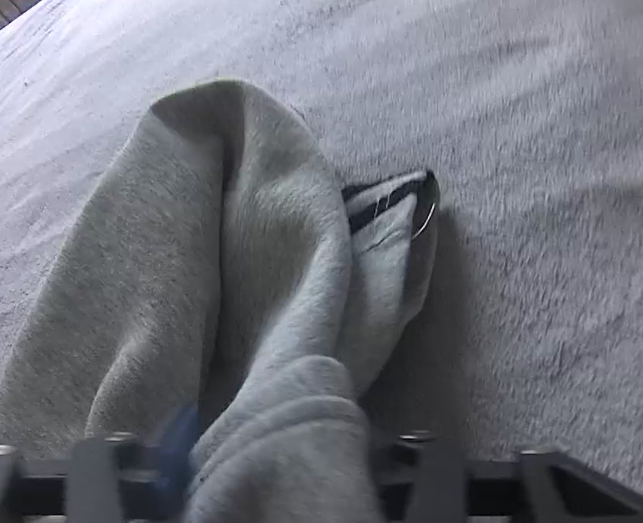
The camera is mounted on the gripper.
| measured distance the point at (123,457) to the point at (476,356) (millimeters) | 121 |
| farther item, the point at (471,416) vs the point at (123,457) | point at (471,416) |
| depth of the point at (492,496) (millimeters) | 83 |
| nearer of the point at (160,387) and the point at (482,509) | point at (482,509) |
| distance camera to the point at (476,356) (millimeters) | 174 |
